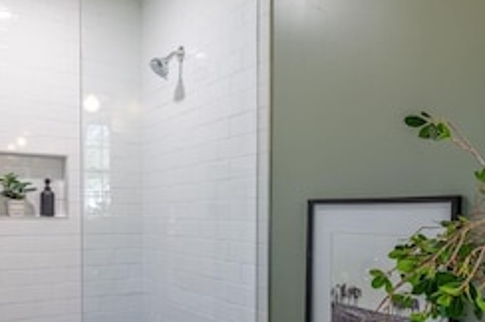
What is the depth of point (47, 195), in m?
2.57
